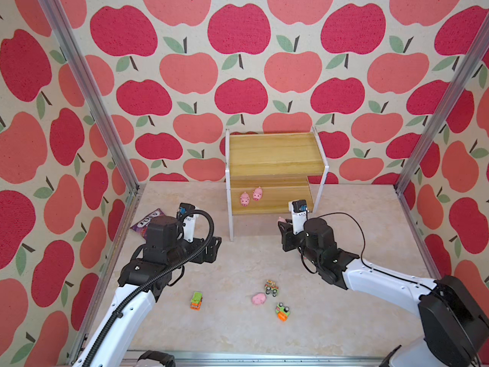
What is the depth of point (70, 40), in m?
0.802
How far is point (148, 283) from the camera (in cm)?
51.5
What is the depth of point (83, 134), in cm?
91.9
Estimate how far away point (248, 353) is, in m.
0.813
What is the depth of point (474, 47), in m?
0.817
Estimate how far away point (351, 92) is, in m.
0.965
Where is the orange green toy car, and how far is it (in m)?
(196, 302), 0.875 m
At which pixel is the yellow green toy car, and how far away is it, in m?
(271, 287), 0.903 m
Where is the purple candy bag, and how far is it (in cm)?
(141, 226), 106.2 cm
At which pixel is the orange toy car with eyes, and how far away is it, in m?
(282, 311), 0.859 m
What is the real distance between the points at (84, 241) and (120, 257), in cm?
14.6
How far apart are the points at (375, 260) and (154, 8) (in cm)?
105.2
